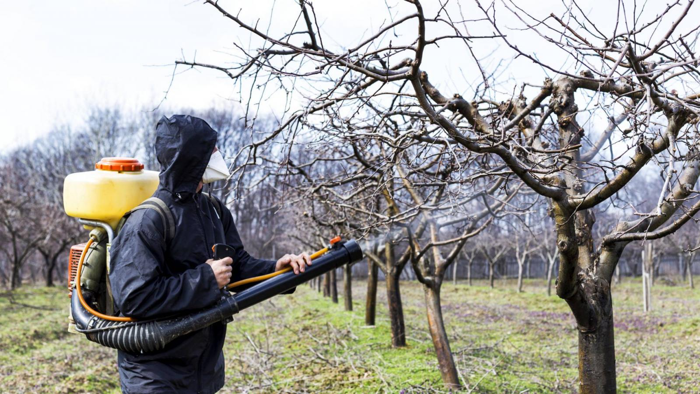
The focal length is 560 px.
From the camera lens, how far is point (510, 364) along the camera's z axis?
7.16 metres

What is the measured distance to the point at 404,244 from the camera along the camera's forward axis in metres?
12.6

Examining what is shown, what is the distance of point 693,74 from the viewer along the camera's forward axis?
9.75 ft

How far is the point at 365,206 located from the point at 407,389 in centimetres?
259

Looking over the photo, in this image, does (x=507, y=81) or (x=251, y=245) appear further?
(x=251, y=245)

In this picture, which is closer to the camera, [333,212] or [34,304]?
[333,212]

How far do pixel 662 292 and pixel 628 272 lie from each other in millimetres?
16049

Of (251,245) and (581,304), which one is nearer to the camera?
(581,304)

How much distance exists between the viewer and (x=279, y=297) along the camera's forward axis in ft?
62.1

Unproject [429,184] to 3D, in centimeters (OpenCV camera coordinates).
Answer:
(48, -8, 337)

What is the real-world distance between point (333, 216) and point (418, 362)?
6.94ft

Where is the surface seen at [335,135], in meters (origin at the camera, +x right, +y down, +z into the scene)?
(-0.09, -0.38, 3.52)

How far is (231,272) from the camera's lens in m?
2.63

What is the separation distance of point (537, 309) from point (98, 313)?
15042mm

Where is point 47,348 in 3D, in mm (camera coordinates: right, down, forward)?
(-5203, 2603, 9648)

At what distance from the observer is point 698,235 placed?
3006cm

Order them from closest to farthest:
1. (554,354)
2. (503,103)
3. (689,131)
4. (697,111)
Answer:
(697,111), (689,131), (503,103), (554,354)

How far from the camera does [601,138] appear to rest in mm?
3881

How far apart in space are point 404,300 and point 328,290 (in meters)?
2.66

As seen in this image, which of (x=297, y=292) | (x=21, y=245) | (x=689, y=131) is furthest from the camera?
(x=21, y=245)

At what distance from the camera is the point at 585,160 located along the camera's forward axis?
3848 millimetres

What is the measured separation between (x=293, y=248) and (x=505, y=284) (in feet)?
45.5

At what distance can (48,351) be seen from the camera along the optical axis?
9.27m
